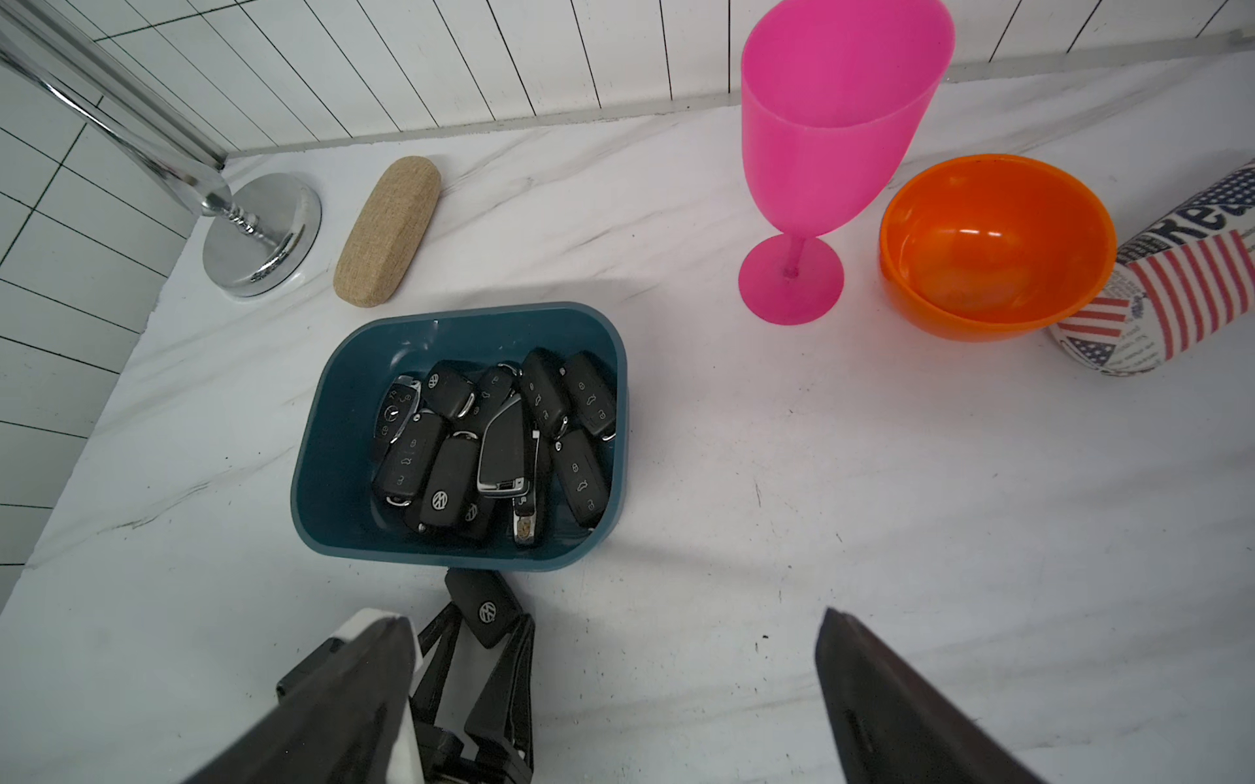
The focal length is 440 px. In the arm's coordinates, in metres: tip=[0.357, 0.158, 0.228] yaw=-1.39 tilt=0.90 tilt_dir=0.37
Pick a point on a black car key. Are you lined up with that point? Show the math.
Black car key: at (585, 385)
Where the gripper would land, going straight down: (694, 614)
Offset right in the image ≈ -0.069 m
Offset up in the image ≈ 0.146 m
Image right, in the arm's axes = (cos(yaw), sin(yaw)) = (cos(-1.39), sin(-1.39)) = (0.180, -0.984)
Image up, in the arm's axes = (-sin(yaw), cos(yaw)) = (0.984, 0.180)
Move = offset right × image right + offset up × image up = -0.069 × (0.180, -0.984) + 0.146 × (0.984, 0.180) = (0.131, 0.094) m
Target = tip + move = (0.357, 0.158) + (0.131, 0.094) = (0.488, 0.252) m
Length of the move = √(0.131² + 0.094²) = 0.161 m
Lined up (within 0.02 m)? 0.161 ≥ 0.02, so no
